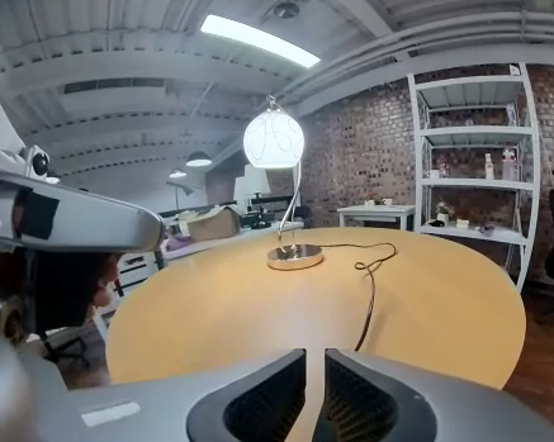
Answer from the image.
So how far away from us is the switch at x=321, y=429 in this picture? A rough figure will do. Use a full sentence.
The switch at x=321, y=429 appears at a camera distance of 0.09 m.
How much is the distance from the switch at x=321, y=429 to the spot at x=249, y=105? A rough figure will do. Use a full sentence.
The straight-line distance between the switch at x=321, y=429 and the spot at x=249, y=105 is 4.27 m.
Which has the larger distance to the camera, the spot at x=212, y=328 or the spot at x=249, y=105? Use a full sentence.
Out of the spot at x=212, y=328 and the spot at x=249, y=105, the one further from the camera is the spot at x=249, y=105.
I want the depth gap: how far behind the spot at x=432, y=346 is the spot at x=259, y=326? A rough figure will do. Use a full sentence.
The spot at x=259, y=326 is farther from the camera than the spot at x=432, y=346 by 0.11 m.
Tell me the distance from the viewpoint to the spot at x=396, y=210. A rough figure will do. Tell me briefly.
The camera depth at the spot at x=396, y=210 is 1.64 m.
